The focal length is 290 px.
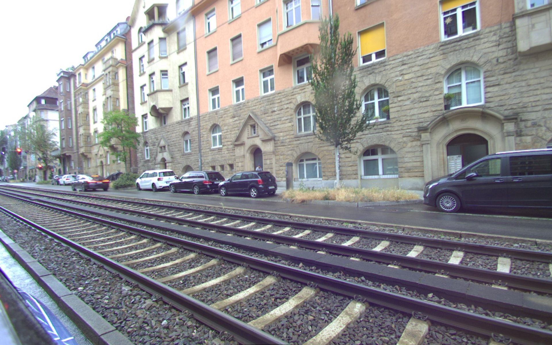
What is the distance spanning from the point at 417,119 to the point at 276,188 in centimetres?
810

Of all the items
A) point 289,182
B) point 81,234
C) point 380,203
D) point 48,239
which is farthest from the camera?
point 289,182

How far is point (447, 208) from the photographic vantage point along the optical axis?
943 centimetres

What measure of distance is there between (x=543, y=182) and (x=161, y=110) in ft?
96.0

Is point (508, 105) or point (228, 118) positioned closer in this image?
point (508, 105)

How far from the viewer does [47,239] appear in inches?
278

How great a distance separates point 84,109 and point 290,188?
42.8 metres

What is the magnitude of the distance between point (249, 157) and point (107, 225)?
560 inches

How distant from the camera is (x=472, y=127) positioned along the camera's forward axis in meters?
12.8

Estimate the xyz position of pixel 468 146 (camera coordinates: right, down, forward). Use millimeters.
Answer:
(9157, -1117, 13373)

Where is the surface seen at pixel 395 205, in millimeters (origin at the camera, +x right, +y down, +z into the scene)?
(4839, 1295, 11228)

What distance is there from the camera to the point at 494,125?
12.3 m

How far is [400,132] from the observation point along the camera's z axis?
14.8 metres

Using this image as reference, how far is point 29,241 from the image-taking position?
22.1 feet

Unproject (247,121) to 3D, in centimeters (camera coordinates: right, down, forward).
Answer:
(-184, -370, 2181)

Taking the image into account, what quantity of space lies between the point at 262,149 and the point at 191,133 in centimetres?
945

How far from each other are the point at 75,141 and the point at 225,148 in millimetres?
40600

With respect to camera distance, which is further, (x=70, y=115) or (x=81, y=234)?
(x=70, y=115)

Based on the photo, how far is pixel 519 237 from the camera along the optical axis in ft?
27.3

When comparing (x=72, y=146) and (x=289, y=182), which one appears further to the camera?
(x=72, y=146)

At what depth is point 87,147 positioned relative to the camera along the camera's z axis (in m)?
44.9

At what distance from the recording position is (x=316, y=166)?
62.0ft

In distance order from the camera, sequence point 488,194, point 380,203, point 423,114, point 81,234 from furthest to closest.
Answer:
point 423,114, point 380,203, point 488,194, point 81,234
